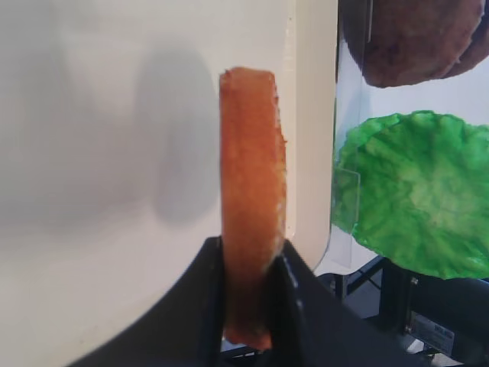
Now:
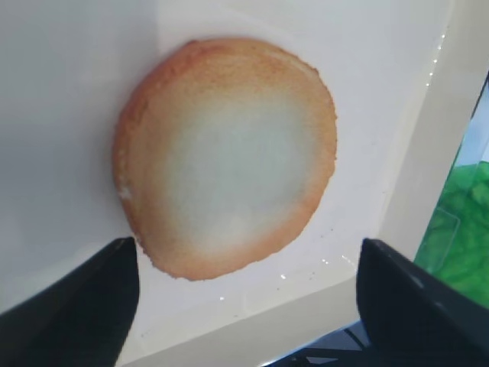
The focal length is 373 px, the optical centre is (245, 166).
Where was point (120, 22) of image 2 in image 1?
out of view
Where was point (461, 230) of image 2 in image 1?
[369, 183]
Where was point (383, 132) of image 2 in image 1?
hidden
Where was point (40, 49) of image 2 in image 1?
out of view
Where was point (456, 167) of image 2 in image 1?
[349, 129]
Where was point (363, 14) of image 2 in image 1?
[205, 13]
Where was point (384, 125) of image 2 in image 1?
hidden
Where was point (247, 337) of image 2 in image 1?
hidden
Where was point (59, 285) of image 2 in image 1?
on the gripper
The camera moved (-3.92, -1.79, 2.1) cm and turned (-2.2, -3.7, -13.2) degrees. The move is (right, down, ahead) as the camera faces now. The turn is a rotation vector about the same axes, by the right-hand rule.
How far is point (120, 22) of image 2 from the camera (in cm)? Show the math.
Same point in image 1: out of view, so can't triangulate
Estimated depth: about 11.4 cm
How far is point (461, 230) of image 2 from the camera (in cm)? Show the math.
Same point in image 1: (369, 183)
Lens distortion: small
With the camera's turn undone = (369, 183) rotated by (2.2, 3.7, 13.2) degrees = (390, 200)
Parallax in x = 390 - 461 = -71 px
Pixels from centre = 390 - 245 = 145 px
Depth = (focal length * move right - pixels from centre * move ahead) / parallax = (373 * (-3.92) - 145 * 2.1) / (-71) = (-1462.16 - 304.5) / (-71) = -1766.66 / (-71) = 24.9 cm
